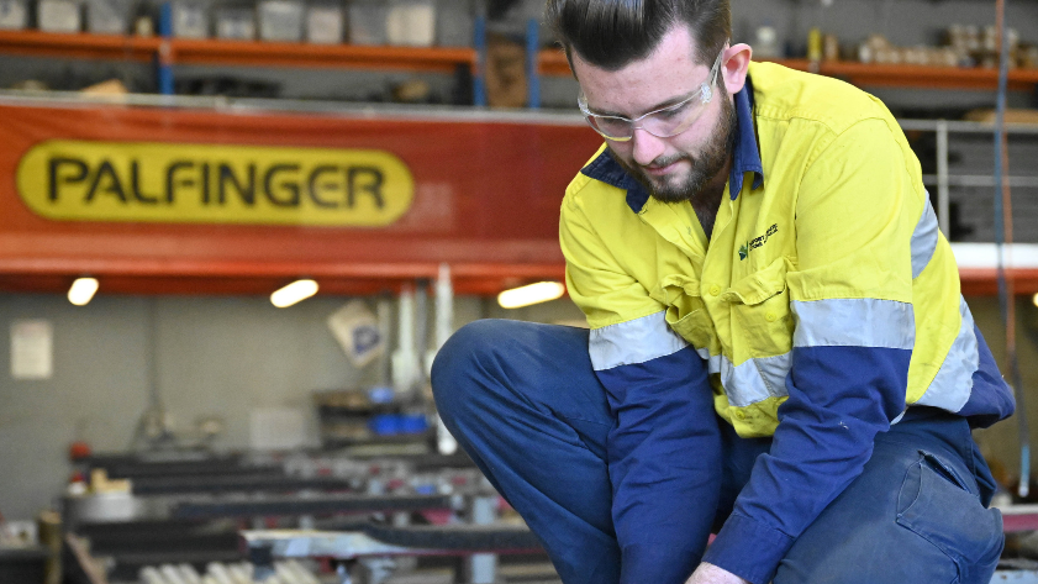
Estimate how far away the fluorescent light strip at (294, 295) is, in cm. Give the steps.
Opposite edges: (270, 303), (317, 281)
Real size ≈ 36.5 cm
Apparent size = √((317 - 270)² + (303 - 281)²) = 52 px
Focal length ≈ 1310 px
Depth = focal length × real size / apparent size = 1310 × 36.5 / 52 = 919.5 cm
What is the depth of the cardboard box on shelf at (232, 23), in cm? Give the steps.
Opposite edges: (213, 23), (255, 23)
Real size ≈ 30.1 cm
Apparent size = 255 - 213 = 42 px
Depth = focal length × real size / apparent size = 1310 × 30.1 / 42 = 938.8 cm
